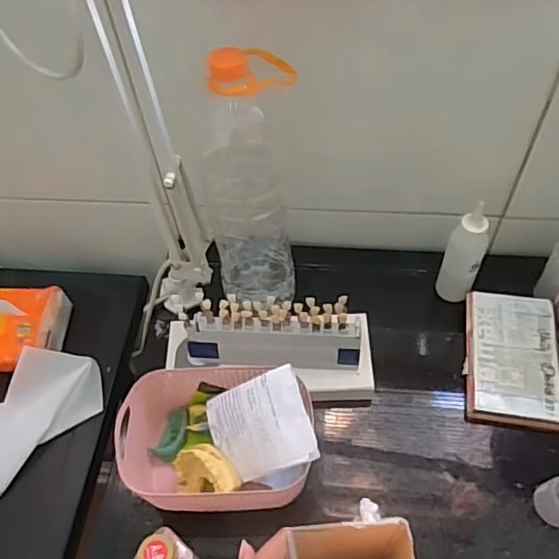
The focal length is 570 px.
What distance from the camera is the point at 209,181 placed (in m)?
0.544

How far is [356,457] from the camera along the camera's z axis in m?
0.571

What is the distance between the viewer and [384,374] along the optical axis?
0.624 m

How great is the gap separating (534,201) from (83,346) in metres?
0.600

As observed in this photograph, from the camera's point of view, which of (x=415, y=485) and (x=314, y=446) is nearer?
(x=314, y=446)

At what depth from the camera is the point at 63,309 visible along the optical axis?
2.447ft

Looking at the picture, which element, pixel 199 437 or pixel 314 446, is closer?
pixel 314 446

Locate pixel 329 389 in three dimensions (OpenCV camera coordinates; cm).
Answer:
(5.2, 11.2, 58.4)

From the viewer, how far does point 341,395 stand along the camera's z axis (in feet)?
1.925

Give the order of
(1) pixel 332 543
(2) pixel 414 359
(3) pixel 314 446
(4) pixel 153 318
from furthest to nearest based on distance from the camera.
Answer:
(4) pixel 153 318
(2) pixel 414 359
(3) pixel 314 446
(1) pixel 332 543

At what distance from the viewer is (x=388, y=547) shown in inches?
9.78

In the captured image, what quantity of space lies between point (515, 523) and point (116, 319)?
1.728ft

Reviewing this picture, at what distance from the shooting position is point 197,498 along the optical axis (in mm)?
506

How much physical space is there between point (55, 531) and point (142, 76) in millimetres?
484

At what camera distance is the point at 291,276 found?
2.239 feet

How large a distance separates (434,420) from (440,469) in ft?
0.169

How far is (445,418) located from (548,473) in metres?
0.106

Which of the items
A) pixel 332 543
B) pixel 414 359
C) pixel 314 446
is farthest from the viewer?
pixel 414 359

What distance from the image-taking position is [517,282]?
2.409 feet

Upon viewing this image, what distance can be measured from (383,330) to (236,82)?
1.075 feet

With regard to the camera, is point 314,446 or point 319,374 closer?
point 314,446

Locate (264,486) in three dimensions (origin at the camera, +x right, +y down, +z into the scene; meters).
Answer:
(-0.014, 0.189, 0.520)

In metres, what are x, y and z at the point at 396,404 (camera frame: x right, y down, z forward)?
(0.124, 0.133, 0.603)
